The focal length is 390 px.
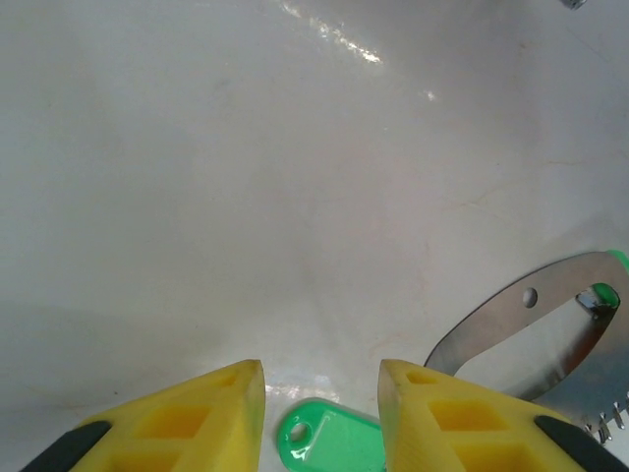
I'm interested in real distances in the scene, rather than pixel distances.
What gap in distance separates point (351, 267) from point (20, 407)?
0.288 ft

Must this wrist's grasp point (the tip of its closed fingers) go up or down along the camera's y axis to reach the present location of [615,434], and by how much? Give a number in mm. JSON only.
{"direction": "down", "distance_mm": 64}

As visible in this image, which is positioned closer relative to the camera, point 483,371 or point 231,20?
point 231,20

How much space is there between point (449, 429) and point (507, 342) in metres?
0.100

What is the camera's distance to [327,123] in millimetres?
107

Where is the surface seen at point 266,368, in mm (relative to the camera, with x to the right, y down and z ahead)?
(-14, 38, 110)

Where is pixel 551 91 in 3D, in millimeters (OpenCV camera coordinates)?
(89, -54, 144)

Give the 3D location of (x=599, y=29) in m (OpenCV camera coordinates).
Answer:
(0.111, -0.081, 0.150)

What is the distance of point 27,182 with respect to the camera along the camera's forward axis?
7.9 centimetres

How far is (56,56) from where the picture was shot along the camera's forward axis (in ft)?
0.257

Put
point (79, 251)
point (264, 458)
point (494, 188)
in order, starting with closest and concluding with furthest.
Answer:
point (79, 251)
point (264, 458)
point (494, 188)

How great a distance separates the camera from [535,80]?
13.9cm

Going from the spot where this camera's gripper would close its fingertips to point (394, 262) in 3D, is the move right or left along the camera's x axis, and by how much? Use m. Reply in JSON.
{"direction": "right", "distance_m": 0.024}

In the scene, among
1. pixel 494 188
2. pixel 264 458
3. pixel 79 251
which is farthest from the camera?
pixel 494 188

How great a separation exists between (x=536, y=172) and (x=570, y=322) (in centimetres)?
7.5

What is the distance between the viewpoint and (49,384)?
0.286ft

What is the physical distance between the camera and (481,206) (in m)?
0.137

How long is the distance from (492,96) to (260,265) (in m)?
0.098

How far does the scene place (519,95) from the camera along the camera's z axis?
0.450ft

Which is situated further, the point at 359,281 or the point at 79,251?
the point at 359,281

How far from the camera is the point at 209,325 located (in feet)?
0.332

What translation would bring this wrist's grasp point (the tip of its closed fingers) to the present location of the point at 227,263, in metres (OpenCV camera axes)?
(-0.024, -0.028, 0.007)

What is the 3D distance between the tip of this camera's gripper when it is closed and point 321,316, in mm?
25

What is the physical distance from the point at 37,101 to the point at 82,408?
2.74 inches

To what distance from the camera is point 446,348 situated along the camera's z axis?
0.462 ft

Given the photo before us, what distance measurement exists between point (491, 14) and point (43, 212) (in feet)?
0.465
